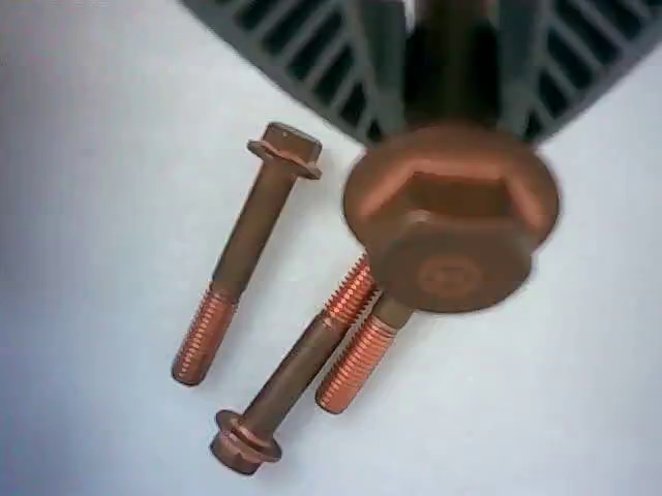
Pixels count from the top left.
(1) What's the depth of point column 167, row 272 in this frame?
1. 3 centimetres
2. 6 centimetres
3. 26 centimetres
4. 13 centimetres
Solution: 3
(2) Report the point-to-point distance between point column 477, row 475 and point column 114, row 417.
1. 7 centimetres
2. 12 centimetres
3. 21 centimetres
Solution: 3
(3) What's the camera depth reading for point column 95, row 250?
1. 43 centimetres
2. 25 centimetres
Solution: 2
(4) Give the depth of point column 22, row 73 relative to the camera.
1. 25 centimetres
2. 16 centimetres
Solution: 1
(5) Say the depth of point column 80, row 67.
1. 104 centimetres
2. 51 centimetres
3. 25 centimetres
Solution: 3
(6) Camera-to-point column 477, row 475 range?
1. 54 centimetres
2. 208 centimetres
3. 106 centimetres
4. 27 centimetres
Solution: 4
